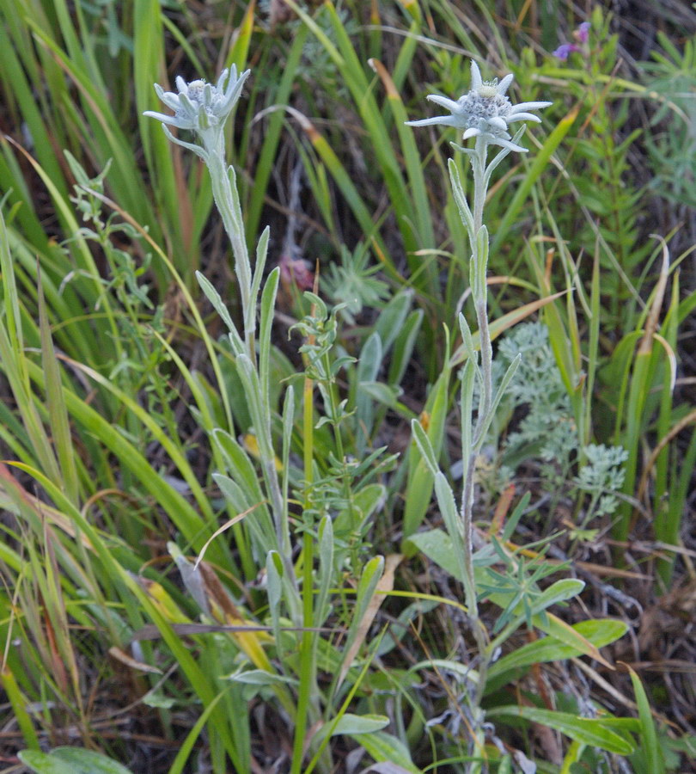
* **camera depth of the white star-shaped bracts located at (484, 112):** 33.3 cm
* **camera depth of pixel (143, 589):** 44.7 cm
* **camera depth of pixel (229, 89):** 34.0 cm
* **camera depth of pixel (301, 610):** 44.2 cm
